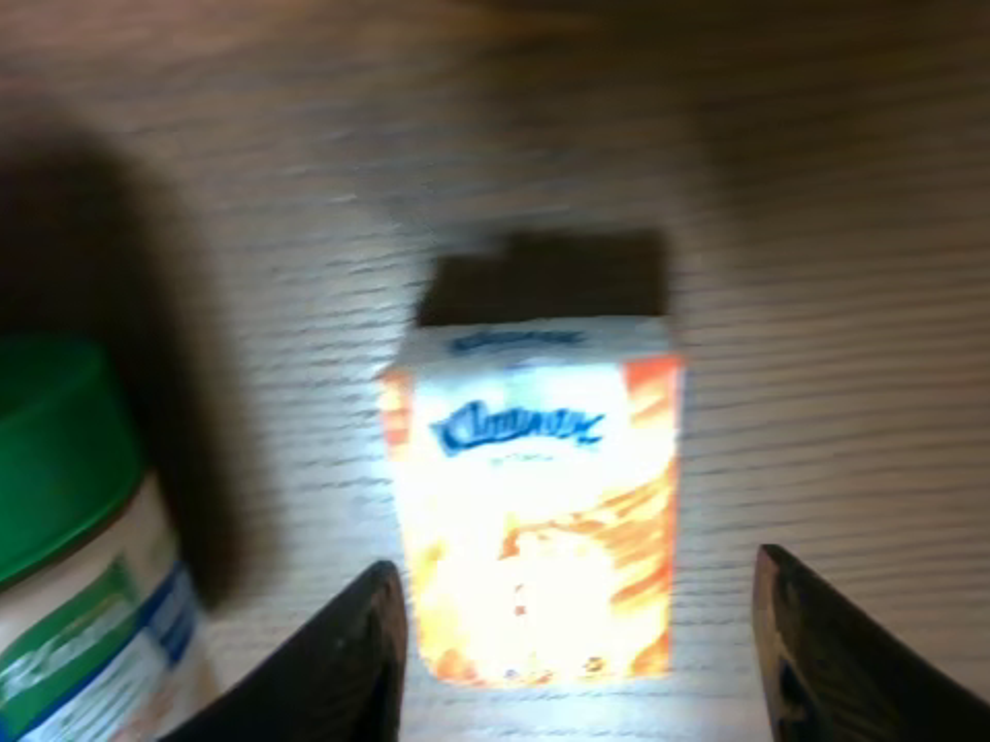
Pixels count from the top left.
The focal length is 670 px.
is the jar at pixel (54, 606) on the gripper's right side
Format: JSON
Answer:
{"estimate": false}
